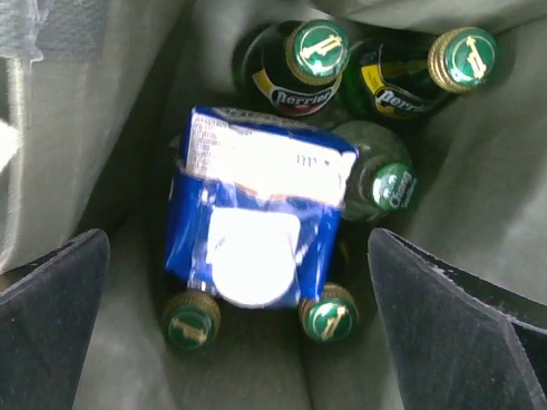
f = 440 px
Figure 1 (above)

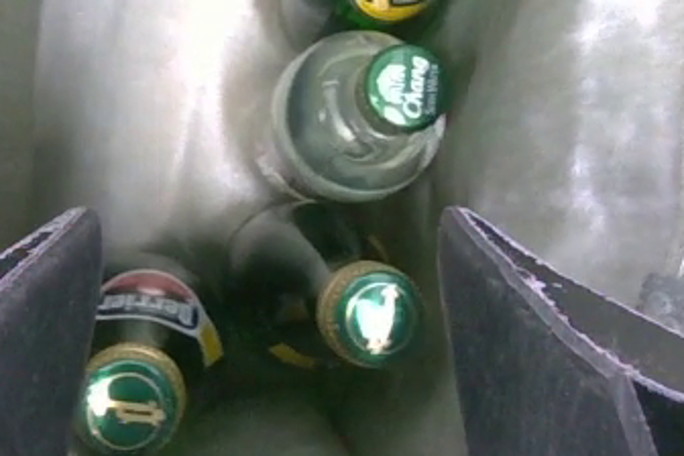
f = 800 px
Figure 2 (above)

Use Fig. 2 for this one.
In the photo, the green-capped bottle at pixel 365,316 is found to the right of the gripper.
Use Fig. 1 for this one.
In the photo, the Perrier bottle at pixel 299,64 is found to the right of the gripper.
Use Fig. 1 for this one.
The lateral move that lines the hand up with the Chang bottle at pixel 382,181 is 7.1 centimetres right.
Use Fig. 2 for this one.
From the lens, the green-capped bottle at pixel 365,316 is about 21.4 centimetres away.
